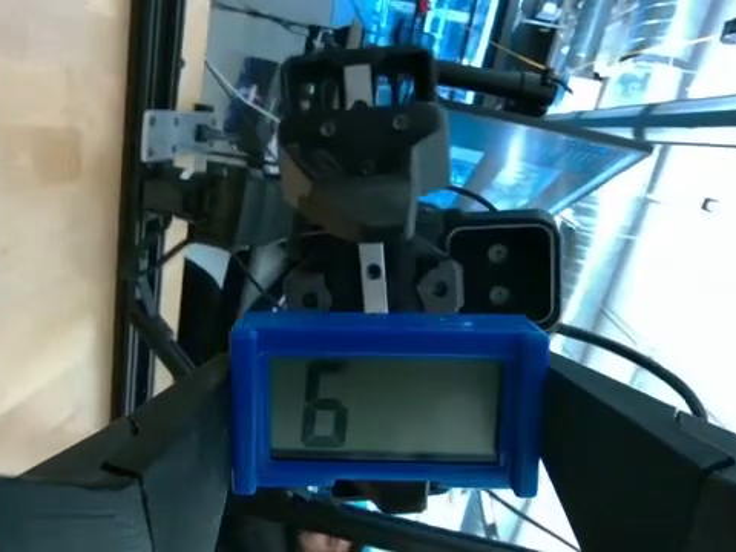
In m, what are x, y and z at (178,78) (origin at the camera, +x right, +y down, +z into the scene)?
(-0.210, -0.218, 0.536)

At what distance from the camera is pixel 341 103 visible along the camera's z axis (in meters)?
0.190

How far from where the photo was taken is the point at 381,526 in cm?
60.7

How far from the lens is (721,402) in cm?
300.4

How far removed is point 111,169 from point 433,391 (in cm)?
48.1

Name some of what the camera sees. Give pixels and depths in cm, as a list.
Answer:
- blue timer [387,402]: 10.0 cm

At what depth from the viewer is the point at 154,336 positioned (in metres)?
0.556

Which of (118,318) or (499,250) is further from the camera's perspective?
(118,318)

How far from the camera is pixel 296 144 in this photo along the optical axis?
170mm

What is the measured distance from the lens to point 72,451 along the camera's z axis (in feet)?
0.201

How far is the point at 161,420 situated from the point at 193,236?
1.647 feet

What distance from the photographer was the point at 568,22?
194.60 inches

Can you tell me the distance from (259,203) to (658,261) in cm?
401.7

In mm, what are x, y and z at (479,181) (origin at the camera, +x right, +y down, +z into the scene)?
(256, -219, 1179)

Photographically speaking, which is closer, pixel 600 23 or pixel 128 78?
pixel 128 78

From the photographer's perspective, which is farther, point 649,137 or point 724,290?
point 724,290

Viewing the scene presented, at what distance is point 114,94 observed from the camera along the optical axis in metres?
0.457

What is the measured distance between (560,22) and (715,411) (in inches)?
148.97
